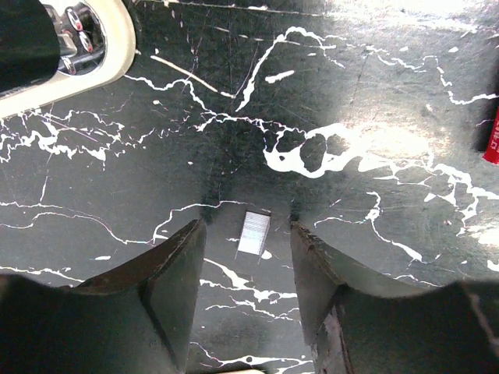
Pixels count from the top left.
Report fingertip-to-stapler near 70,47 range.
4.0 inches, roughly.
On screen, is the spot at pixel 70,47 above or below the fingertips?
The spot at pixel 70,47 appears above the fingertips in the shot.
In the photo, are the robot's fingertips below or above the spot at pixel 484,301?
In the photo, the robot's fingertips are above the spot at pixel 484,301.
